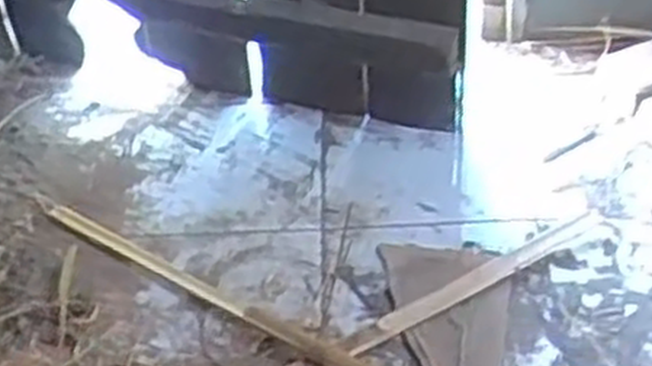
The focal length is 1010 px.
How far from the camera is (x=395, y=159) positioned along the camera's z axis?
1.608 meters

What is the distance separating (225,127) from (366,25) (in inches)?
12.57

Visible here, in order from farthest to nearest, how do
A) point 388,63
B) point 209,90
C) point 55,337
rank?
point 209,90 > point 388,63 > point 55,337

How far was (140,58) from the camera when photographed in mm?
1758

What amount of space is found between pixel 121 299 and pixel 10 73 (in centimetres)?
63.9

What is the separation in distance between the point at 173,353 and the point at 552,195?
0.614 metres

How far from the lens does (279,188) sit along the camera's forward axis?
5.112ft

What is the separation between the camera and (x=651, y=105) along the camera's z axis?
163.6 centimetres

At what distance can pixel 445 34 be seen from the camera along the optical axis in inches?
61.47

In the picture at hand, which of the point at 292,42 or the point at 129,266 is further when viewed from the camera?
the point at 292,42

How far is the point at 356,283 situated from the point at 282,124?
368 millimetres

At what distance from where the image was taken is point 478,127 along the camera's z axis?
1.670m

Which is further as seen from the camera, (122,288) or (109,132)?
(109,132)

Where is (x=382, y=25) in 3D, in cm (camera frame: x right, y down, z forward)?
(8.6, -23.9, 152.8)

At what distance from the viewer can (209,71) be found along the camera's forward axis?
173.1 cm

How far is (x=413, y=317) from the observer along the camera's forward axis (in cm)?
132.6

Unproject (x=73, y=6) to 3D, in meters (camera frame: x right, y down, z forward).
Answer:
(-0.435, -0.304, 1.740)

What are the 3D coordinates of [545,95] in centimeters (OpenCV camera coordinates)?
(37.5, -15.0, 172.4)

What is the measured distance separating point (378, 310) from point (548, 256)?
25.1 centimetres

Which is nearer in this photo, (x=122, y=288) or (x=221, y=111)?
(x=122, y=288)

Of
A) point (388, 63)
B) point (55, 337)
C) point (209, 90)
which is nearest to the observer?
point (55, 337)

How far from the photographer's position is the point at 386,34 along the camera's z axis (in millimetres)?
1543

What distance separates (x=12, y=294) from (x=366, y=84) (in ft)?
2.058
